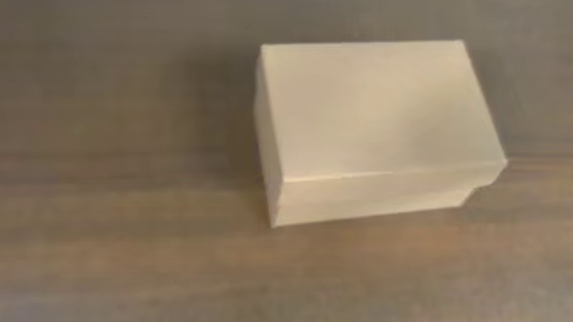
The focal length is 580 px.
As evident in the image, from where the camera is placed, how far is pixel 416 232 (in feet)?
1.800

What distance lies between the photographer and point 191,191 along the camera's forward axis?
0.544 metres

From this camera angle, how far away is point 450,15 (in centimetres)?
69.7

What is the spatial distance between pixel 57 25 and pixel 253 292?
1.138 ft

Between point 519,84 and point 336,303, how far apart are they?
35.1 cm

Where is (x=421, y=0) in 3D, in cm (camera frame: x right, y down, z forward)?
(17.0, -20.0, 70.2)

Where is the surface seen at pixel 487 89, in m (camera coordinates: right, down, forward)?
(0.234, -0.083, 0.647)

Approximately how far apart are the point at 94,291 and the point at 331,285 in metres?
0.199

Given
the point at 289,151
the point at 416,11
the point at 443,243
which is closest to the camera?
the point at 289,151

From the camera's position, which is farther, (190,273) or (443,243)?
(443,243)

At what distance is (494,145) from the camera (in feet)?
1.585

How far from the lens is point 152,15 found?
2.093 feet

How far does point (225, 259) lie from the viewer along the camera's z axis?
0.516 m

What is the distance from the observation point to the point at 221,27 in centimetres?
64.2

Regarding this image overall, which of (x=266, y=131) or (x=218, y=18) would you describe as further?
(x=218, y=18)

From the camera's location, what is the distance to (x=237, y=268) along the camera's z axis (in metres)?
0.514

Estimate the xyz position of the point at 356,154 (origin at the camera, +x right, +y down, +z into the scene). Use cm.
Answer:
(5.7, -0.5, 46.2)

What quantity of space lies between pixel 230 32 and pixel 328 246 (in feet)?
0.870

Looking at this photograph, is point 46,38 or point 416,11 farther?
point 416,11

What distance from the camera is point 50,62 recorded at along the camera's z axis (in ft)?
1.945

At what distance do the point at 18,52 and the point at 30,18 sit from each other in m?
0.044

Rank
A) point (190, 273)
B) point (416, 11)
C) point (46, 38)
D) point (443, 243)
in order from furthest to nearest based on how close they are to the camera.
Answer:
point (416, 11)
point (46, 38)
point (443, 243)
point (190, 273)

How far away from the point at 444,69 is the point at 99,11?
1.214 ft
